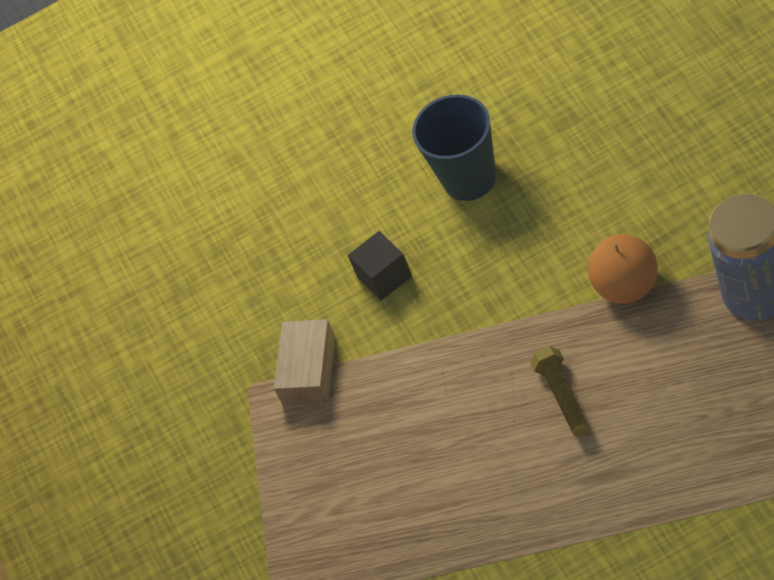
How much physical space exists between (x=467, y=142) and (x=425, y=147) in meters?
0.052

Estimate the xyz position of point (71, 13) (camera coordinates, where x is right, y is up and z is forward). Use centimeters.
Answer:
(-32.4, 28.3, 281.2)

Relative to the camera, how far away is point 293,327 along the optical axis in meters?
2.492

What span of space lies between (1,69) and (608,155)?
0.652m

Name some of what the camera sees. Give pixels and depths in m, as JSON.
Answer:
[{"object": "cup", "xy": [457, 145], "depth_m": 2.574}]

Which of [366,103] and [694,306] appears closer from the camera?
[694,306]

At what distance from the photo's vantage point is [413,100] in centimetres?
264.4

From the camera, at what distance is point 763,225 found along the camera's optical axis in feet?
7.652

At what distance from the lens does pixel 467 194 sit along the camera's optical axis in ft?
8.371

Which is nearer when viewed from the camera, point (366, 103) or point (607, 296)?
point (607, 296)

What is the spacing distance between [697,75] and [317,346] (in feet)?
1.473

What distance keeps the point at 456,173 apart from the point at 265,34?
1.062 ft

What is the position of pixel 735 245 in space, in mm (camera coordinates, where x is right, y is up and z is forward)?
(296, 38, 2328)

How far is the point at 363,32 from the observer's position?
2706 mm

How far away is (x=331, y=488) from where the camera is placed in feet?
7.949

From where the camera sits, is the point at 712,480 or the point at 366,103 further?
the point at 366,103

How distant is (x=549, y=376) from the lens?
2.412m

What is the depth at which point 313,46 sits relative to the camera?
271.2 cm
